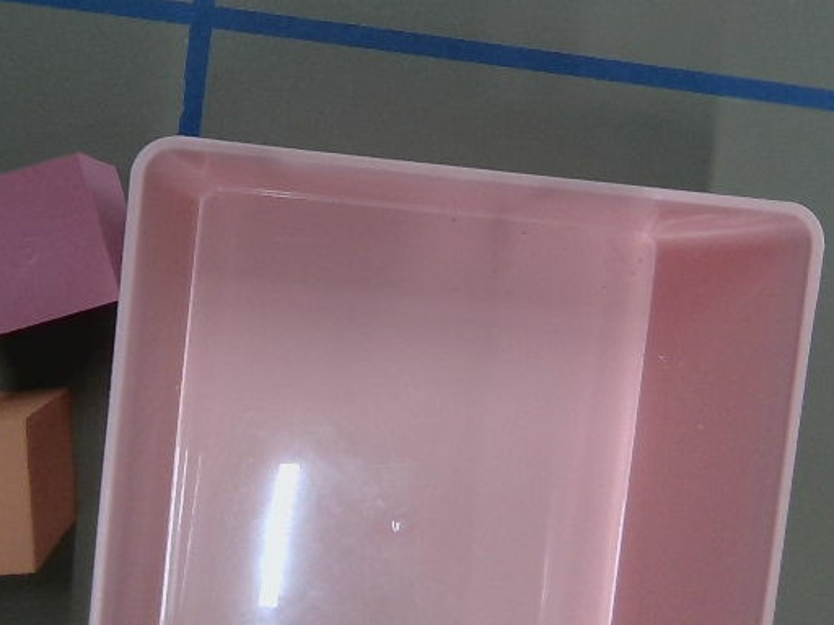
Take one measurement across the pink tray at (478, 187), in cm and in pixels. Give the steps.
Physical span ≈ 25.1 cm
Edges: (111, 398), (793, 463)
Apparent span = sqrt((793 - 111)^2 + (463 - 398)^2) = 685 px
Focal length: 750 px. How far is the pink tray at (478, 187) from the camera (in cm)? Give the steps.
Distance from the camera = focal length * physical span / apparent span = 750 * 25.1 / 685 = 27.5 cm
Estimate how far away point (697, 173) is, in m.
0.373
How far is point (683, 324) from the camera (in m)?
0.347
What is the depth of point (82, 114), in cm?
34.9
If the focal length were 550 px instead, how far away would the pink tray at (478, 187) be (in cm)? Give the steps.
Distance from the camera = focal length * physical span / apparent span = 550 * 25.1 / 685 = 20.2 cm
